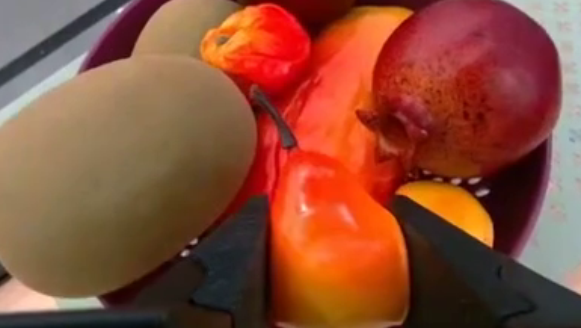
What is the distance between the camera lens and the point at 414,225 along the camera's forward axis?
0.090 metres

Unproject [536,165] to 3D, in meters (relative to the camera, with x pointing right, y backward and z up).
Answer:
(0.065, -0.130, 0.000)

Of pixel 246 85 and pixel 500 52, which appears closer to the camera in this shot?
pixel 500 52

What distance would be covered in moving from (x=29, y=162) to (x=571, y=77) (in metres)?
0.207

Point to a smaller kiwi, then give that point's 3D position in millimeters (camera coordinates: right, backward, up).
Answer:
[187, 26], at (-35, -161, 46)

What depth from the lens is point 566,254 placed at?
0.590ft

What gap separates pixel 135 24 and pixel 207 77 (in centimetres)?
6.8

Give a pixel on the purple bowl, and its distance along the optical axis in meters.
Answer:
(507, 206), 0.135 meters

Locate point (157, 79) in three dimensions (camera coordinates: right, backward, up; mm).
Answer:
(-33, -119, 21)

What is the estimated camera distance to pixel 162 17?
16.9cm

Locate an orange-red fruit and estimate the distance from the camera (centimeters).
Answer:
[335,247], 8.7 centimeters

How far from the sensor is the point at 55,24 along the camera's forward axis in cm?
165.2

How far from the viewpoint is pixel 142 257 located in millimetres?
119

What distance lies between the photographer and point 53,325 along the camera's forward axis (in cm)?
3.6

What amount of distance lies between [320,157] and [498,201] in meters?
0.065

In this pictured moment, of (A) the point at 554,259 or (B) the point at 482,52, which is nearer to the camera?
(B) the point at 482,52

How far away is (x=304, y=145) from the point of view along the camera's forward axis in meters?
0.138

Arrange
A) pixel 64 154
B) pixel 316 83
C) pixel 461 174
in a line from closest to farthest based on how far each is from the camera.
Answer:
pixel 64 154
pixel 461 174
pixel 316 83

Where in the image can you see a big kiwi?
(112,177)

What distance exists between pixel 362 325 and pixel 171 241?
2.16 inches

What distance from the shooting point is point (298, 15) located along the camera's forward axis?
0.484 ft
